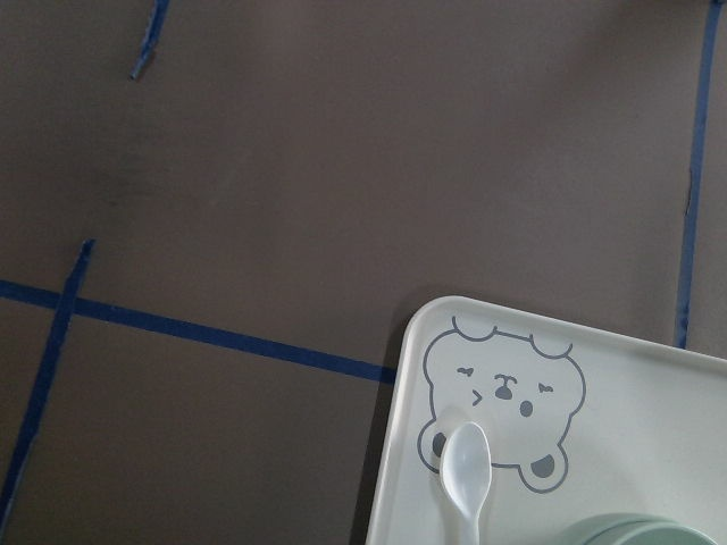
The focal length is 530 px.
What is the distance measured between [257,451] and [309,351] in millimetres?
67

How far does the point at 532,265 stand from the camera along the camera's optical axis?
0.366 metres

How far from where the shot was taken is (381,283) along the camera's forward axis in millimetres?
347

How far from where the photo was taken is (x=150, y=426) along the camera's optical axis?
313 millimetres

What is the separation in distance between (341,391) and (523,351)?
0.408 ft

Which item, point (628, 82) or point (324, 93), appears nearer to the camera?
point (324, 93)

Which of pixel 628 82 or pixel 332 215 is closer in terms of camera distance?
pixel 332 215

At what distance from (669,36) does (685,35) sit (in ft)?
0.048

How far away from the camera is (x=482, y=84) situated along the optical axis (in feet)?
1.249

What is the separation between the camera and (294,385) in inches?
12.95

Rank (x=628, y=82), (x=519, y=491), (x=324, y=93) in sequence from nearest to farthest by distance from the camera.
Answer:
(x=519, y=491)
(x=324, y=93)
(x=628, y=82)

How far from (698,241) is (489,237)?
0.534 ft

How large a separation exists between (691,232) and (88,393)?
16.70 inches

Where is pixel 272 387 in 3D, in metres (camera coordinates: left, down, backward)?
(0.057, 0.069, -0.327)

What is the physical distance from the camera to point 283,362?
33.0 cm

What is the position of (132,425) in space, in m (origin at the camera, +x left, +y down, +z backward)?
(0.137, 0.088, -0.312)

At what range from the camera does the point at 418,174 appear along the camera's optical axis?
0.363 meters

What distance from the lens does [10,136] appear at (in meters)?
0.326

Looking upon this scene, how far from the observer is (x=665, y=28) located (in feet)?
1.354

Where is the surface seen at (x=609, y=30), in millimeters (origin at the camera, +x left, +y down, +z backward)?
(-188, -189, -405)

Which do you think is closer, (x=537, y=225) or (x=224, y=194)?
(x=224, y=194)

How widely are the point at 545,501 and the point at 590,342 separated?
0.109 meters

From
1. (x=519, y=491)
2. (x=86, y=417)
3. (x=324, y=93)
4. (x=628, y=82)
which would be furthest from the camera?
(x=628, y=82)
